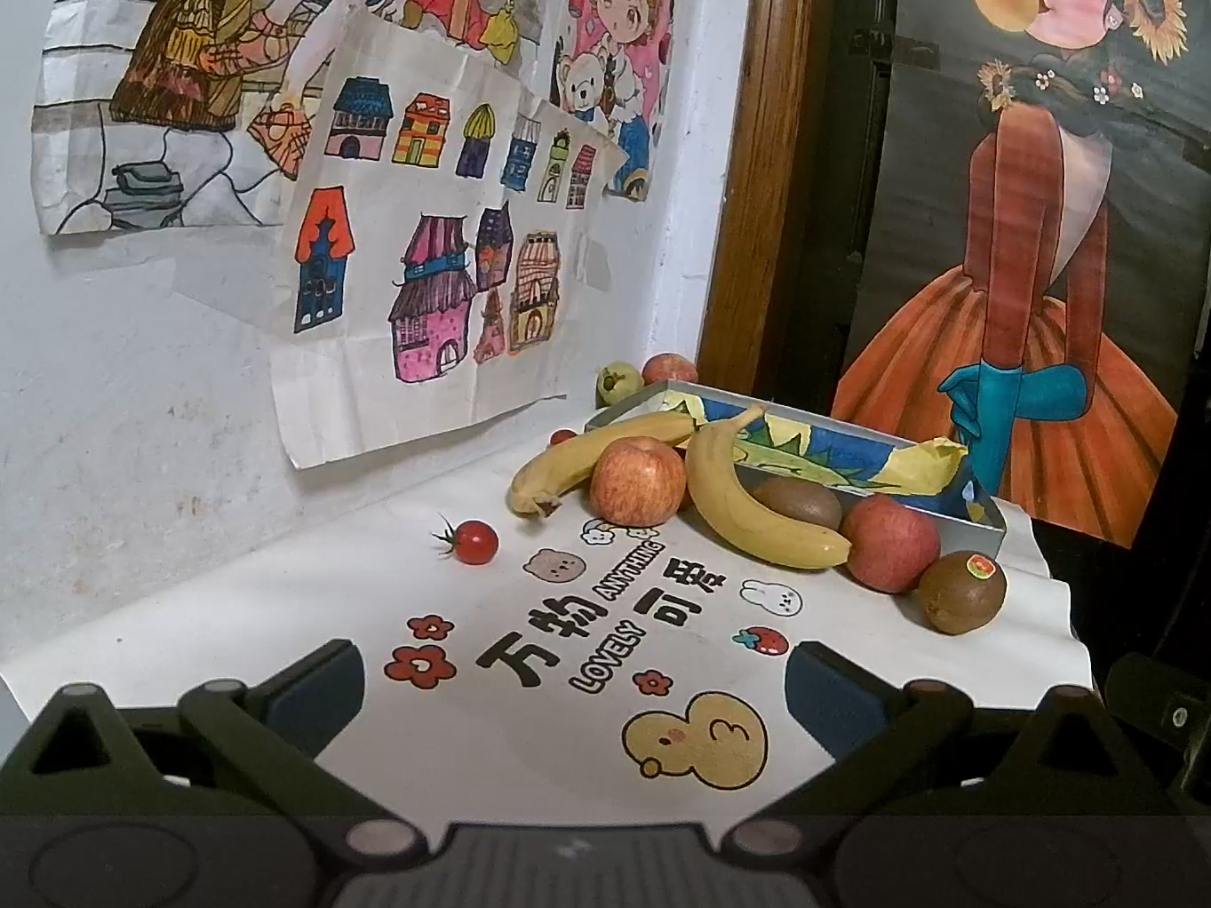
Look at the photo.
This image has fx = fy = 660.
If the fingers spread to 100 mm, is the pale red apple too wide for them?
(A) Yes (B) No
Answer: (B)
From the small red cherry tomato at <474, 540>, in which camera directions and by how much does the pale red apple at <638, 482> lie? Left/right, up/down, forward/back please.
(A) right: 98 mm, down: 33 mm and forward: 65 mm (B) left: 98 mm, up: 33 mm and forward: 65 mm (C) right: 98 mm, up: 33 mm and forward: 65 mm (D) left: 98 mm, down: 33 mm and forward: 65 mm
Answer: (C)
